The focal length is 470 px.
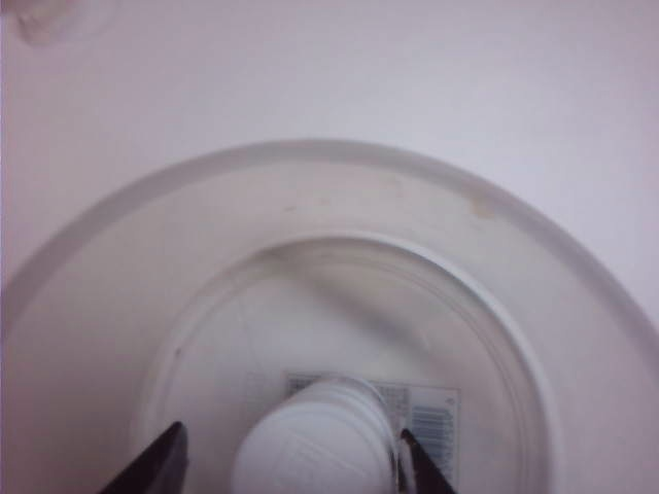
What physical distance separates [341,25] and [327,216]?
0.08 metres

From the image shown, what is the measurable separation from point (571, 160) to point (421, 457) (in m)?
0.12

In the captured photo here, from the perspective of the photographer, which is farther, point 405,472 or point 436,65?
point 436,65

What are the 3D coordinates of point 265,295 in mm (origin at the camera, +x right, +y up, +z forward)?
(-25, -18, 169)

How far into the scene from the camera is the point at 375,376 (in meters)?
0.16

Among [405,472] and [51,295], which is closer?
[405,472]

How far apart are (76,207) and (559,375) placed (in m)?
0.19

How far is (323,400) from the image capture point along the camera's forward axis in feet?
0.32

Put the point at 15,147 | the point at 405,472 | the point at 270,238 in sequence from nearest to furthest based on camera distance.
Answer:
the point at 405,472 → the point at 270,238 → the point at 15,147

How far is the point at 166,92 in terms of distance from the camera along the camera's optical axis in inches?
7.48

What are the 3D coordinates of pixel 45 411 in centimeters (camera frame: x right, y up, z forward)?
(-10.6, -6.1, 17.3)

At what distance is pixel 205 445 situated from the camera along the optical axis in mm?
162

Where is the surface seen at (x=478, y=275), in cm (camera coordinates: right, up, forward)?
(4.9, -1.0, 16.1)

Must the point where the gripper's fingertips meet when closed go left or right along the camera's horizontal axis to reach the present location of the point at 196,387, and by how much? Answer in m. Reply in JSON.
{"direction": "left", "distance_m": 0.040}

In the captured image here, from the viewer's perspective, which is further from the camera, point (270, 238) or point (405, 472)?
point (270, 238)

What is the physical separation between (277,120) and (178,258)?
0.07 meters

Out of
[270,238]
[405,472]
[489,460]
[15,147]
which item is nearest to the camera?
[405,472]

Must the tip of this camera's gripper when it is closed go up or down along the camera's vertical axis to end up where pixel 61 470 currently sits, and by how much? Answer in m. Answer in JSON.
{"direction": "down", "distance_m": 0.044}

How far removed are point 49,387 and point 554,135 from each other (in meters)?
0.20

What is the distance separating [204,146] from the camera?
183 millimetres

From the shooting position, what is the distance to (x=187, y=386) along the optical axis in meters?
0.17

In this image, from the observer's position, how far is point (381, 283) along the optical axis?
164mm

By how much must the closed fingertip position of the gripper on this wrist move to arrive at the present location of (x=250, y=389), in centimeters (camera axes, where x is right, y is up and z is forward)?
(-2.1, -1.3, 6.8)

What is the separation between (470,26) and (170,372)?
0.17 m

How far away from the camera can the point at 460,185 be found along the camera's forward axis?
0.17 m

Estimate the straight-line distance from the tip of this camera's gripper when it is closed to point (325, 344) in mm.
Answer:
67

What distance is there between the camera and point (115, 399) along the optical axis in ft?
0.56
